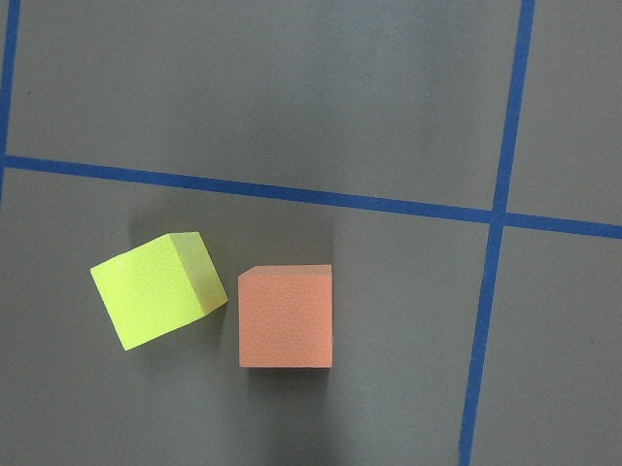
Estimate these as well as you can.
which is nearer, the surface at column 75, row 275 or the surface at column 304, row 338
surface at column 304, row 338

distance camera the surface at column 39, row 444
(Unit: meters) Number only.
0.372

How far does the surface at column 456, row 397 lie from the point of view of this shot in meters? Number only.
0.346

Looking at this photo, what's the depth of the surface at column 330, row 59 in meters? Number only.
0.343

